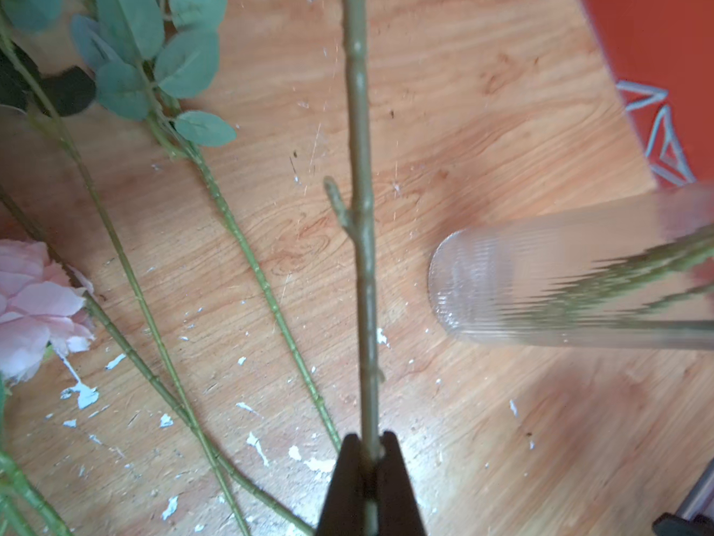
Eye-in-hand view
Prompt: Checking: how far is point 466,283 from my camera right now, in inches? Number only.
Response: 9.9

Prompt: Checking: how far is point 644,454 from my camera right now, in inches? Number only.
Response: 13.8

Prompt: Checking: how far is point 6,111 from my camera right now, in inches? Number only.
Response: 8.1

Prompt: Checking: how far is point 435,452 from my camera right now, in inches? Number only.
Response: 10.9

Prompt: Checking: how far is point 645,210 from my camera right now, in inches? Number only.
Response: 6.2

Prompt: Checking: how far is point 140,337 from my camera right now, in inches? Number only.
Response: 8.7

